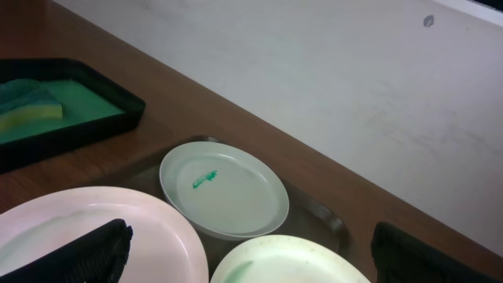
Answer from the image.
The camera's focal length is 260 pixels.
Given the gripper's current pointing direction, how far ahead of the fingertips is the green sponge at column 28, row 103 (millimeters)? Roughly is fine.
Roughly 252 millimeters ahead of the tips.
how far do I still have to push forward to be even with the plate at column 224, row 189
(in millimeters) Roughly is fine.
About 246 millimeters along the axis.
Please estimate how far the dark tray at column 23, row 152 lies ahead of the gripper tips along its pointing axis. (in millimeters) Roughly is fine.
Approximately 168 millimeters.
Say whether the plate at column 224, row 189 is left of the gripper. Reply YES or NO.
YES
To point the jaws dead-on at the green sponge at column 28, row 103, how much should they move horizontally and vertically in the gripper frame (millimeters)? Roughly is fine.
Move the gripper 295 millimeters left and 23 millimeters down.
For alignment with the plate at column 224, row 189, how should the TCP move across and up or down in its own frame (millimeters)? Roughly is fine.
The in-plane displacement from the gripper axis to the plate at column 224, row 189 amounts to 39 millimeters left and 153 millimeters down.
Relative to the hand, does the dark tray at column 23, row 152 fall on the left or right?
Confirmed: left.
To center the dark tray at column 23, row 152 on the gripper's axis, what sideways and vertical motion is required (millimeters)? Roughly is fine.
To line the gripper up with the dark tray at column 23, row 152 in its own frame, it should move 244 millimeters left and 53 millimeters down.
